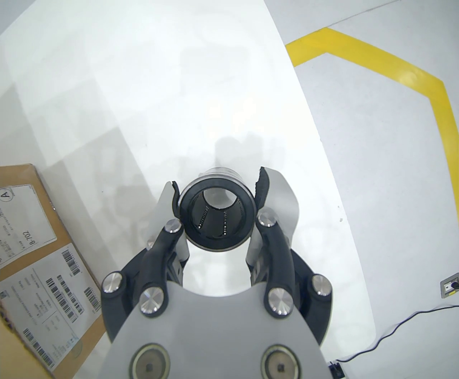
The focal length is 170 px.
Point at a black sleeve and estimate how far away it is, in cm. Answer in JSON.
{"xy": [216, 218], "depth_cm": 12.5}
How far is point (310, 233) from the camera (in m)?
0.185
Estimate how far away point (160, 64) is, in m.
0.170
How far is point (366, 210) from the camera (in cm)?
72.8
